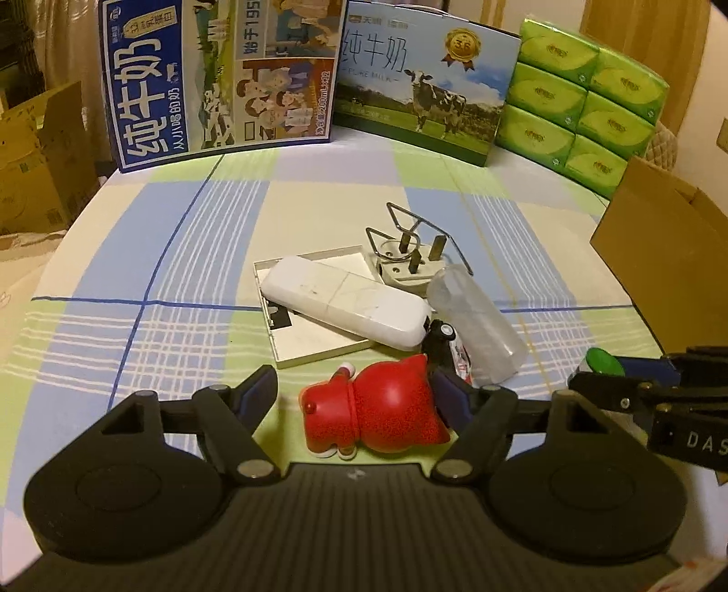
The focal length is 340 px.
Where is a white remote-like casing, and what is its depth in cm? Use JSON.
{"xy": [347, 301], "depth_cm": 21.1}
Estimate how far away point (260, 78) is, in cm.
32.1
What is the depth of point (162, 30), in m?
0.228
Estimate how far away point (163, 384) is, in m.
0.174
